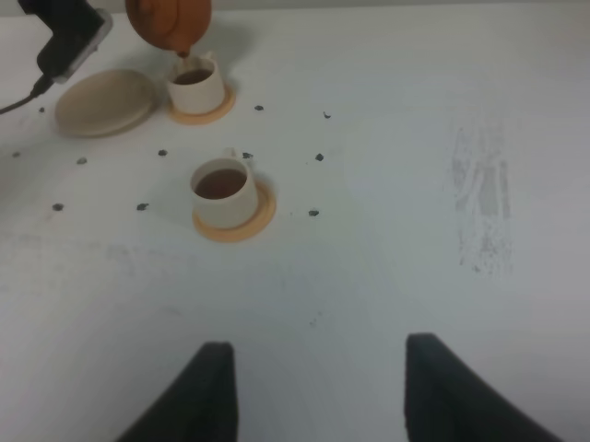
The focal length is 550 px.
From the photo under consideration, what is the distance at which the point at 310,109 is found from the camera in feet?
1.89

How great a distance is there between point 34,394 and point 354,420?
0.23 m

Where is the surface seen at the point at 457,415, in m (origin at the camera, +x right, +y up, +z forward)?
(0.025, -0.029, 0.085)

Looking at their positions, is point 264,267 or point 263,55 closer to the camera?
point 264,267

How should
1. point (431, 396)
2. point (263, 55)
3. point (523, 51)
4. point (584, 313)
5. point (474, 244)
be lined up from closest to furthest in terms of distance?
point (431, 396)
point (584, 313)
point (474, 244)
point (523, 51)
point (263, 55)

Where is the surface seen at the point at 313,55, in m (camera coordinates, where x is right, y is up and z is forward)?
(0.024, 0.193, 0.637)

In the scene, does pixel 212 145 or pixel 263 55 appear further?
pixel 263 55

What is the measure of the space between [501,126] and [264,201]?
234 mm

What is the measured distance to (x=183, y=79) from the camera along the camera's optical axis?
579 mm

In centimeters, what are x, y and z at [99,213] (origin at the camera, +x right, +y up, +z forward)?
(-17.8, 1.1, 51.2)

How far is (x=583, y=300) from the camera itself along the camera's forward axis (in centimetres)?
39.6

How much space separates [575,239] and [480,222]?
70 mm

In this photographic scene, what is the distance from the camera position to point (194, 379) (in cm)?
9.8

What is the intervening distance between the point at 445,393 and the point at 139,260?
0.41 m

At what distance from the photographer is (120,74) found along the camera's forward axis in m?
0.63

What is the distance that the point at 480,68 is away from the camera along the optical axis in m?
0.58

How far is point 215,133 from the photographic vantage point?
0.57m

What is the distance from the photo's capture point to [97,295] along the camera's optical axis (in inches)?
17.78

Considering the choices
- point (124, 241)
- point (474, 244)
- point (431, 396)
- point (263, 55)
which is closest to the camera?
point (431, 396)

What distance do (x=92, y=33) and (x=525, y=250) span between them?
396 millimetres

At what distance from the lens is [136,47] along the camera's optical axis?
69.3cm

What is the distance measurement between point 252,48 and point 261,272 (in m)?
0.33

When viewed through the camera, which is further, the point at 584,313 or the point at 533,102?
the point at 533,102
